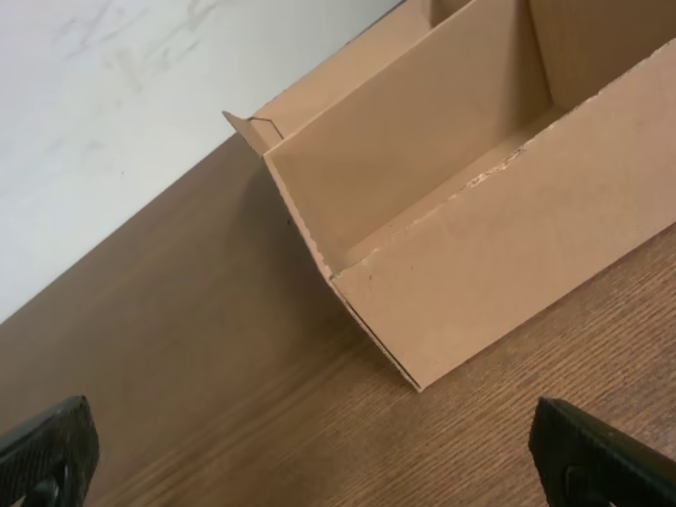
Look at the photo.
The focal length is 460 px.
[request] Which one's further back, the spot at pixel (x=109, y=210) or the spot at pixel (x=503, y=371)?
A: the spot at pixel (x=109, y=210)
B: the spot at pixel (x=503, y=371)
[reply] A: the spot at pixel (x=109, y=210)
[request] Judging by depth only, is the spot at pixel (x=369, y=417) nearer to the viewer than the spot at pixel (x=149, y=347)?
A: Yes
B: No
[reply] A: Yes
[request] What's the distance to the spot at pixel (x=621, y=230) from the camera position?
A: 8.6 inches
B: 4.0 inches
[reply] A: 8.6 inches
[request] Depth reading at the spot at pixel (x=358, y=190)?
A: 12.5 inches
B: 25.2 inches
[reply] A: 12.5 inches
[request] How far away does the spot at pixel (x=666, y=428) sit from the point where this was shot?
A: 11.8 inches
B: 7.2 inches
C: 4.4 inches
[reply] B: 7.2 inches
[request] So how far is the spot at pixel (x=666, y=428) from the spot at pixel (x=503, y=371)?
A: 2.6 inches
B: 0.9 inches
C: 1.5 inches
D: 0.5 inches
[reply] A: 2.6 inches
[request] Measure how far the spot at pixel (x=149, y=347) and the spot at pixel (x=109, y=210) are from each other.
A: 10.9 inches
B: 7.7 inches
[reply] A: 10.9 inches
